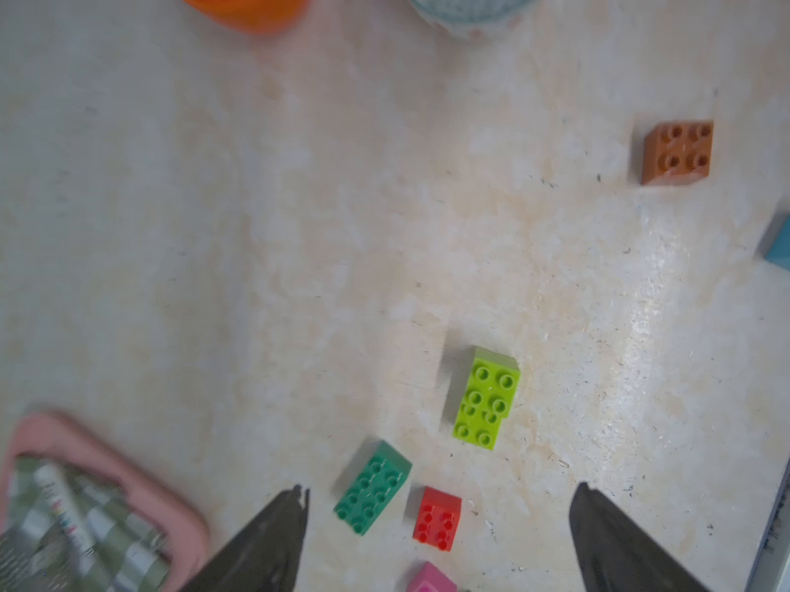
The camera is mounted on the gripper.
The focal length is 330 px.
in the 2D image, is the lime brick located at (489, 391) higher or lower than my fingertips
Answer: The lime brick located at (489, 391) is higher in the 2D image.
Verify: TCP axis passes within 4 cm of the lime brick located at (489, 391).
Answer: no
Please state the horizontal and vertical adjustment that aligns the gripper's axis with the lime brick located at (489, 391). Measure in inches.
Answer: The in-plane displacement from the gripper axis to the lime brick located at (489, 391) amounts to 1.5 in to the right and 2.1 in down.
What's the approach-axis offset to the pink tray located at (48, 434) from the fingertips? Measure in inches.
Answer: The forward offset of the pink tray located at (48, 434) from the gripper's fingertips along the tool axis is 6.3 in.
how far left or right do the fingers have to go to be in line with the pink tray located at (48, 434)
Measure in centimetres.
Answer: Lining my fingers up with the pink tray located at (48, 434) takes a sideways move of 34.8 cm to the left.
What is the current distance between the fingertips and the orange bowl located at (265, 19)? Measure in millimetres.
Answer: Right now, the orange bowl located at (265, 19) is 268 mm from the gripper tips.
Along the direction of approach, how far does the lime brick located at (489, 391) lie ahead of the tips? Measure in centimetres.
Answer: Along the gripper's pointing direction, the lime brick located at (489, 391) lies ahead of the fingertips by 11.1 cm.
